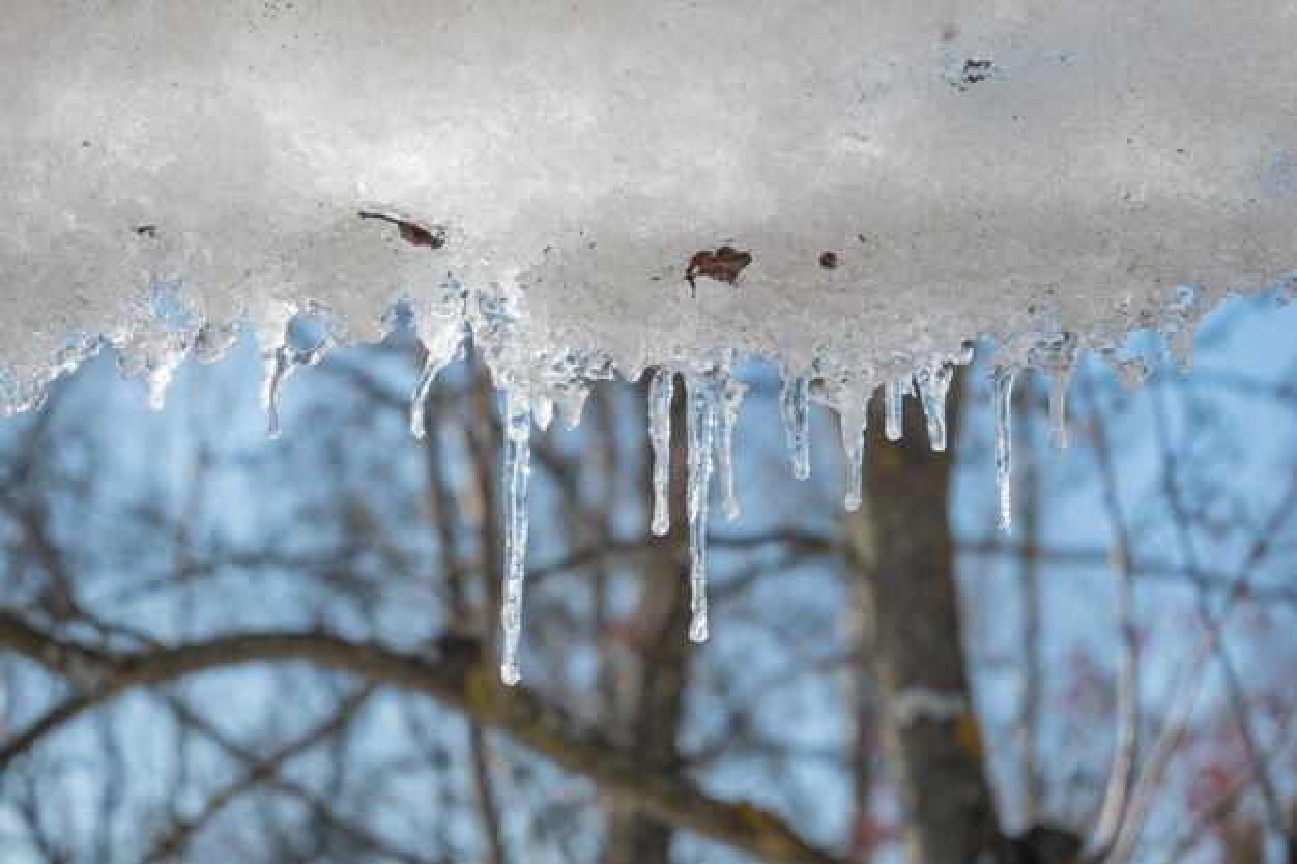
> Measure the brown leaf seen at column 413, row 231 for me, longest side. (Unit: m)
Maybe 0.037 m.
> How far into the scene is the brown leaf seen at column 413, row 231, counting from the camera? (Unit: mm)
It's about 922 mm away.
